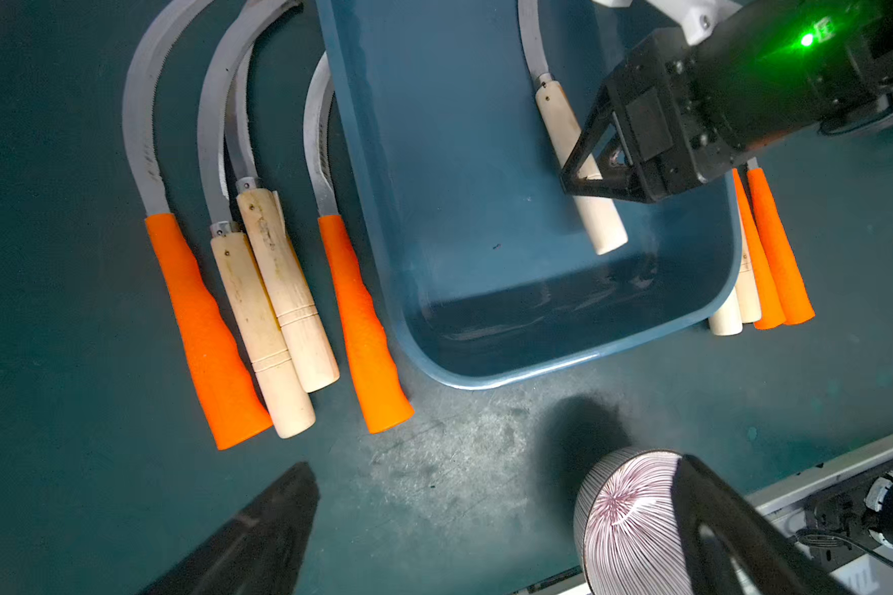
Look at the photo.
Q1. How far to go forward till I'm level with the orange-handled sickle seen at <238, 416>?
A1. 4 inches

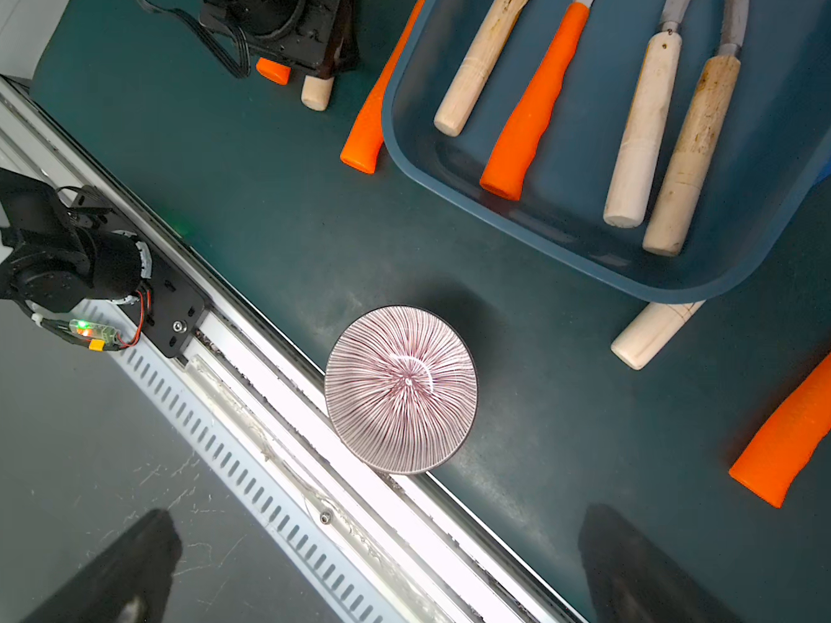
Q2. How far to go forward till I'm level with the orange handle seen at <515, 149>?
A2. 10 inches

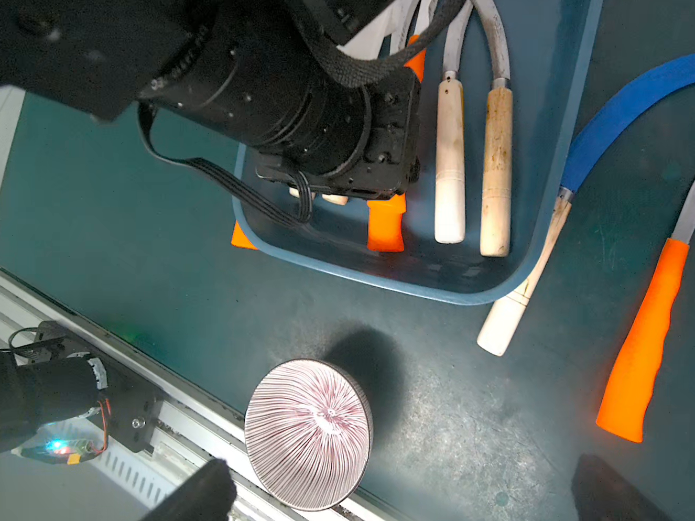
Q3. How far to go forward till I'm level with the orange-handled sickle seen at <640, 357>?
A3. 6 inches

